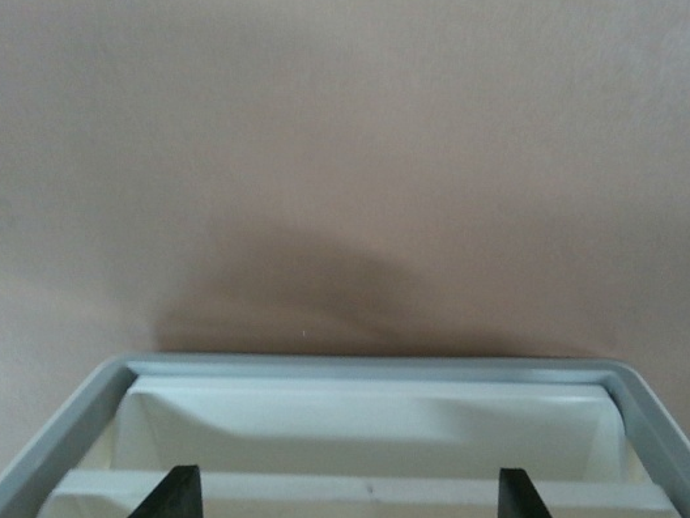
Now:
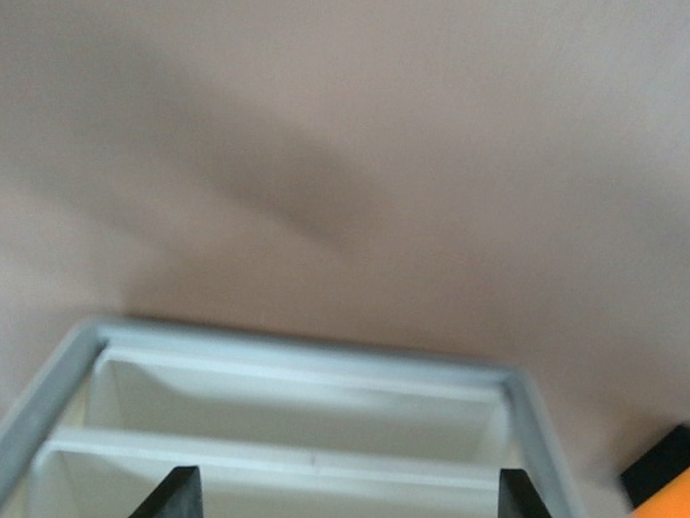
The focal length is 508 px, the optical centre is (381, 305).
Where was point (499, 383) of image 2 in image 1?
[599, 384]
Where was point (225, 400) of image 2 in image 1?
[271, 435]
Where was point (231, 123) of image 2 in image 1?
[239, 101]
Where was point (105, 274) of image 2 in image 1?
[130, 301]
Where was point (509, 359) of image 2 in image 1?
[606, 350]
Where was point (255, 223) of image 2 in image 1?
[280, 216]
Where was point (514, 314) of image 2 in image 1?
[604, 289]
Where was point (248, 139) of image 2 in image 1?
[260, 116]
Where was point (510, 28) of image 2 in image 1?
out of view
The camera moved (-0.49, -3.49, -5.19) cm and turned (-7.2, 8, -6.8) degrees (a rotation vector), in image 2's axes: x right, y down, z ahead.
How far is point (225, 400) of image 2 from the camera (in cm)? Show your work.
Same point in image 1: (271, 435)
Lens distortion: small
With the camera's turn undone = (271, 435) rotated by (7.2, -8, 6.8) degrees = (186, 355)
Parallax in y = 355 − 400 = -45 px
Pixels from centre = 355 − 305 = 50 px
Depth = (focal length × move down − pixels from centre × move ahead) ÷ parallax = (508 × (-3.49) − 50 × (-5.19)) ÷ (-45) = (-1772.92 − (-259.5)) ÷ (-45) = -1513.42 ÷ (-45) = 33.6 cm
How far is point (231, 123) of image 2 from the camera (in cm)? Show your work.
Same point in image 1: (239, 101)
Lens distortion: small
With the camera's turn undone = (239, 101) rotated by (7.2, -8, 6.8) degrees = (179, -12)
Parallax in y = -12 − 123 = -135 px
Pixels from centre = -12 − 305 = -317 px
Depth = (focal length × move down − pixels from centre × move ahead) ÷ parallax = (508 × (-3.49) − (-317) × (-5.19)) ÷ (-135) = (-1772.92 − 1645.23) ÷ (-135) = -3418.15 ÷ (-135) = 25.3 cm
